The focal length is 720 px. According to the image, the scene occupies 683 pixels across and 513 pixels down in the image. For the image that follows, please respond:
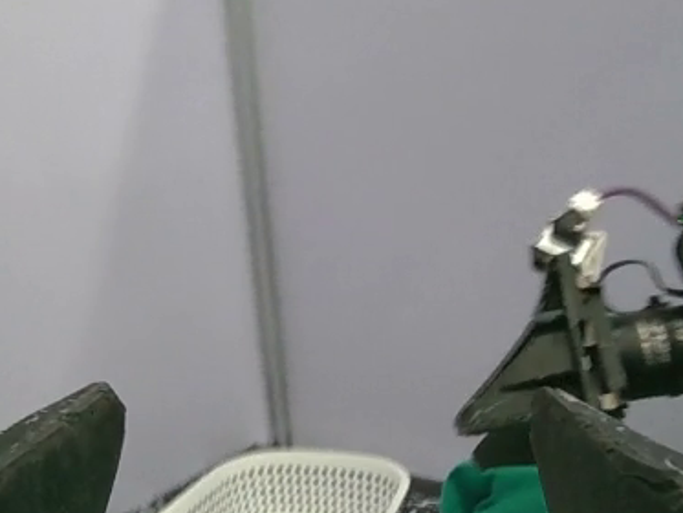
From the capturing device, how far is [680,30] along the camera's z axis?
752 millimetres

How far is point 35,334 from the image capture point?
2.681ft

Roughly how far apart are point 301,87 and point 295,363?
0.417 meters

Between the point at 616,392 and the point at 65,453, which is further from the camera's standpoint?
the point at 616,392

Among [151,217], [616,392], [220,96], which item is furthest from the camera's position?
[220,96]

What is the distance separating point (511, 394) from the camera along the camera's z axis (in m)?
0.419

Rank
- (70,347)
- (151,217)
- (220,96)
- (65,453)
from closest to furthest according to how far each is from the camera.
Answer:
(65,453), (70,347), (151,217), (220,96)

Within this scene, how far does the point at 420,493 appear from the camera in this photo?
0.909 m

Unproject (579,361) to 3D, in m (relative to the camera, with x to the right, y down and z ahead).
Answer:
(0.137, 0.061, 0.407)

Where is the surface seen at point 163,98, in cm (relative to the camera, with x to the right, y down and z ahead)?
(-23.8, -21.0, 97.0)

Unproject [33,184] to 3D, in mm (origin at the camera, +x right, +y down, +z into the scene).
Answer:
(-350, -81, 816)

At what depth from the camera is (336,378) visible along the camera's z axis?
42.48 inches

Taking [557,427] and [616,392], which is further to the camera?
[616,392]

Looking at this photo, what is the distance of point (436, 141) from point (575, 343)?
0.552 m

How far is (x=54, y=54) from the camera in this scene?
835 mm

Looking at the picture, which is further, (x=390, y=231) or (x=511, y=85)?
(x=390, y=231)

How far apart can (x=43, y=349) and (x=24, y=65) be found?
1.053ft

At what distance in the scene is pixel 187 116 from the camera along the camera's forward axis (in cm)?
100.8

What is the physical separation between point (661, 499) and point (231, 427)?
41.07 inches

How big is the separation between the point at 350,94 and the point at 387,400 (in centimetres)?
43.4

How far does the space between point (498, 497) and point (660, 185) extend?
0.399 m

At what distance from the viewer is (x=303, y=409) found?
3.699ft

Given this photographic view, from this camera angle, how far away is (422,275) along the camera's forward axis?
97.1cm
